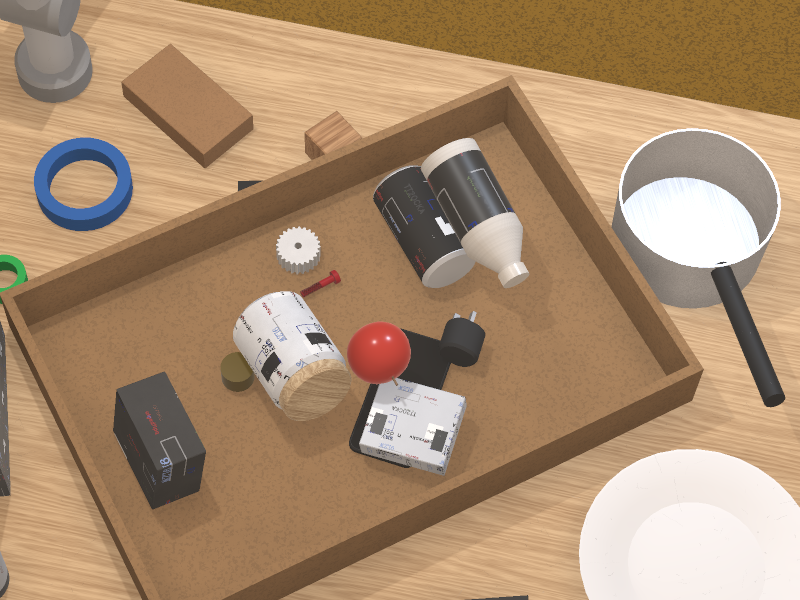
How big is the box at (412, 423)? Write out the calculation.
Real size ≈ 9.2 cm
Edges: (370, 412), (456, 436)
Size in the image = √((456 - 370)² + (436 - 412)²) = 89 px
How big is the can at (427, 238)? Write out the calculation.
Real size ≈ 13.4 cm
Edges: (390, 173), (453, 282)
Size in the image = √((453 - 390)² + (282 - 173)²) = 126 px
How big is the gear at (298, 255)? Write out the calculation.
Real size ≈ 5.0 cm
Edges: (298, 227), (298, 273)
Size in the image = 273 - 227 = 46 px
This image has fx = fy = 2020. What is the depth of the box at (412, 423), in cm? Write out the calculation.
Distance from the camera = focal length · real size / size in the image = 2020 · 9.2 / 89 = 208.8 cm
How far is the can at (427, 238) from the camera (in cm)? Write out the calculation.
Distance from the camera = focal length · real size / size in the image = 2020 · 13.4 / 126 = 214.8 cm
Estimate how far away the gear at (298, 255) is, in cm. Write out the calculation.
Distance from the camera = focal length · real size / size in the image = 2020 · 5.0 / 46 = 219.6 cm
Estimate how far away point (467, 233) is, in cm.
208.0
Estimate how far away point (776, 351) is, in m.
2.143
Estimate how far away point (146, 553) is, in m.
2.012
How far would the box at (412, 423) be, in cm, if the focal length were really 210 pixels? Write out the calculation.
Distance from the camera = focal length · real size / size in the image = 210 · 9.2 / 89 = 21.7 cm
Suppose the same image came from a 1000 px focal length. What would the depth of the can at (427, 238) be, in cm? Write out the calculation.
Distance from the camera = focal length · real size / size in the image = 1000 · 13.4 / 126 = 106.3 cm
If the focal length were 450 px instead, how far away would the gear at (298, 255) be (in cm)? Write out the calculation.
Distance from the camera = focal length · real size / size in the image = 450 · 5.0 / 46 = 48.9 cm
